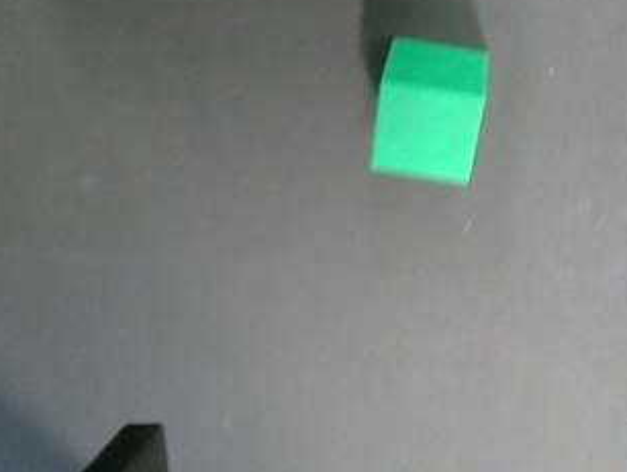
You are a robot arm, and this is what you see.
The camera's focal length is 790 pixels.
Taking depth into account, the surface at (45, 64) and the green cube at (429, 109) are 15.2 centimetres apart.
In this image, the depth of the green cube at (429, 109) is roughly 25.3 centimetres.
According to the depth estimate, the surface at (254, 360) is 39.8 centimetres from the camera.
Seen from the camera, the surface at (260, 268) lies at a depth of 35.9 centimetres.
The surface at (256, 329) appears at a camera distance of 38.4 centimetres.
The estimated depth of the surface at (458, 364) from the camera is 37.4 centimetres.
